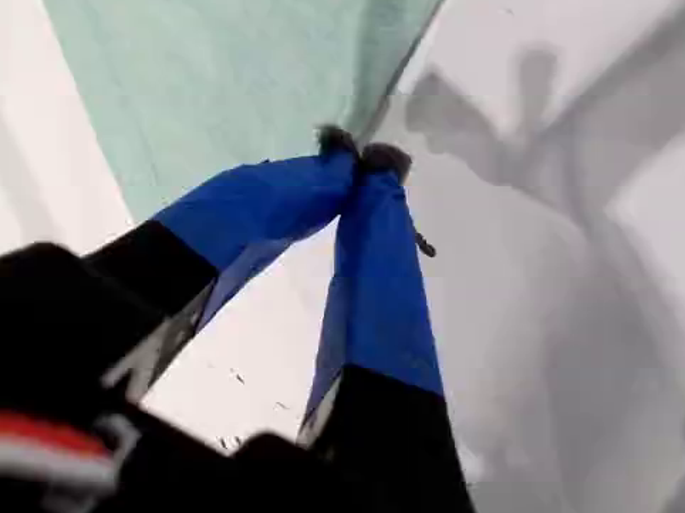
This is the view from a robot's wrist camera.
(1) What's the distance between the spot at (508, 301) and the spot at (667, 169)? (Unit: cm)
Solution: In the real scene, the spot at (508, 301) and the spot at (667, 169) are separated by 5.2 centimeters, point to point.
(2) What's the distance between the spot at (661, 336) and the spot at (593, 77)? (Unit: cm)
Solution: In the real scene, the spot at (661, 336) and the spot at (593, 77) are separated by 6.1 centimeters, point to point.
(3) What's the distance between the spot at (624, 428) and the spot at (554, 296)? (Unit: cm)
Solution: In the real scene, the spot at (624, 428) and the spot at (554, 296) are separated by 3.6 centimeters, point to point.
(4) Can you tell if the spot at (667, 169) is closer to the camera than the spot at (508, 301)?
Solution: Yes.
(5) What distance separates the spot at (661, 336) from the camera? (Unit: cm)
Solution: The spot at (661, 336) sits 16.2 centimeters from the camera.
